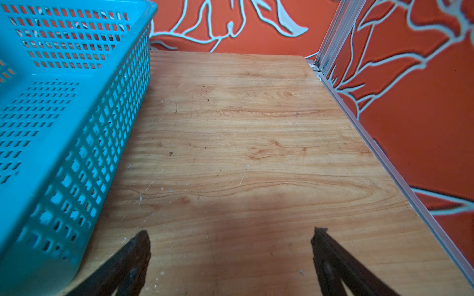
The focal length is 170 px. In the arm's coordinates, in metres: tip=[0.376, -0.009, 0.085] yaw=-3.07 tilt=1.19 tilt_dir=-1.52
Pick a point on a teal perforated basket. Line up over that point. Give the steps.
Teal perforated basket: at (74, 53)
Going straight down, the gripper lands at: (225, 260)
Error right in the picture ≈ -0.255 m
Error up in the picture ≈ 0.264 m
Picture right, in the arm's axes = (cos(yaw), sin(yaw)) = (cos(-3.07), sin(-3.07)) = (-0.997, -0.072)
Picture up, in the arm's axes = (-sin(yaw), cos(yaw)) = (0.072, -0.997)
Move = error right * picture right + error up * picture up = -0.255 * (-0.997, -0.072) + 0.264 * (0.072, -0.997) = (0.273, -0.245) m
Goal = tip + move = (0.376, -0.009) + (0.273, -0.245) = (0.649, -0.254) m
Length of the move = sqrt(0.273^2 + (-0.245)^2) = 0.367 m
Lined up before moving (within 0.02 m)? 0.367 >= 0.02, so no
